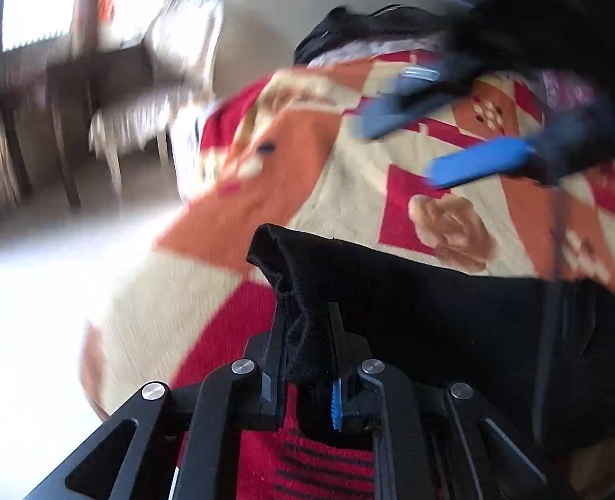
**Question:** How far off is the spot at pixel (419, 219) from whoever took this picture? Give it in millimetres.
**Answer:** About 286 millimetres.

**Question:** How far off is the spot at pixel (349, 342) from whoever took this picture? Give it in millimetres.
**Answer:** About 91 millimetres.

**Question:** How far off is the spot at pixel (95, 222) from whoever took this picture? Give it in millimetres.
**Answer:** About 1200 millimetres.

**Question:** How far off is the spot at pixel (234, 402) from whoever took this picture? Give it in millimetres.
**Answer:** About 67 millimetres.

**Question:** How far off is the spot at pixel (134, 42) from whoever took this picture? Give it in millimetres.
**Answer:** About 968 millimetres.

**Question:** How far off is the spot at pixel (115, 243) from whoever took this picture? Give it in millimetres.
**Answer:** About 1130 millimetres.

